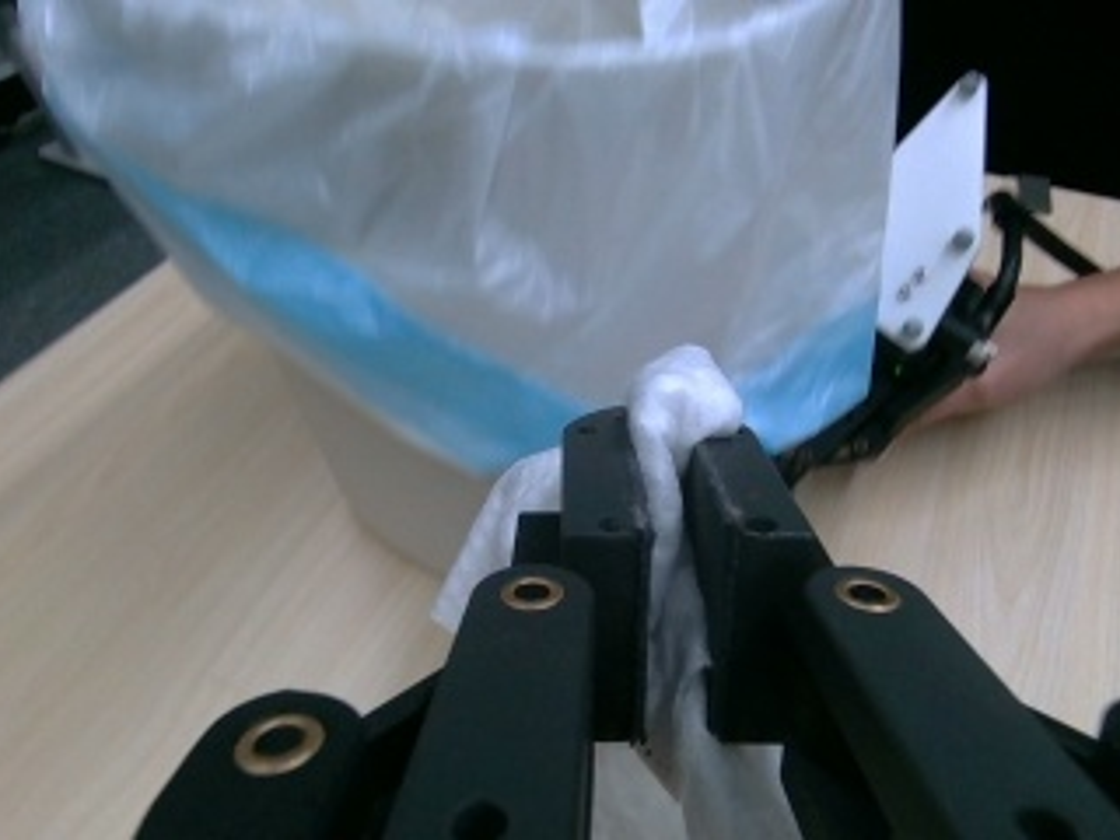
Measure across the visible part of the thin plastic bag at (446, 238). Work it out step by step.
Actual span ≈ 19.8 cm
Opposite edges: (159, 238), (880, 238)
Span in pixels = 880 - 159 = 721 px
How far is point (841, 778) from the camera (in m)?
0.067
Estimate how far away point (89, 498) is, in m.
0.377
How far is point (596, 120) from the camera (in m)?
0.143
